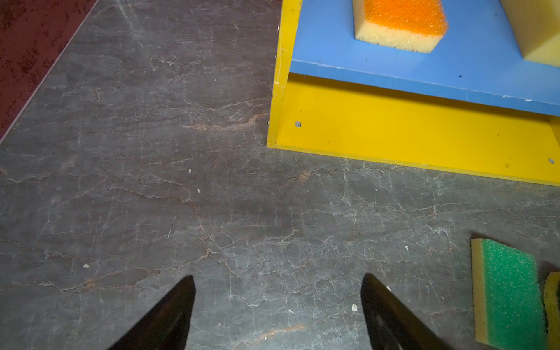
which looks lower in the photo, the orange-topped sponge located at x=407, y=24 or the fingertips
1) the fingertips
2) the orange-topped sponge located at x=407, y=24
1) the fingertips
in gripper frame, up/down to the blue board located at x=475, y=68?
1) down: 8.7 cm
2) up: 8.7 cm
2) up: 8.7 cm
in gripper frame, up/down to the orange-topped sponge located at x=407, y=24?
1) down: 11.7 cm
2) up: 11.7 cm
2) up: 11.7 cm
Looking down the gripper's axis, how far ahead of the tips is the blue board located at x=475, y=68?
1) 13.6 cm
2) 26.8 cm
1) 13.6 cm
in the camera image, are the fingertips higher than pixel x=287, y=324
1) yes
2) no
1) yes
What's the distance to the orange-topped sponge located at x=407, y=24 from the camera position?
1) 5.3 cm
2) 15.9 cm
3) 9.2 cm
2) 15.9 cm
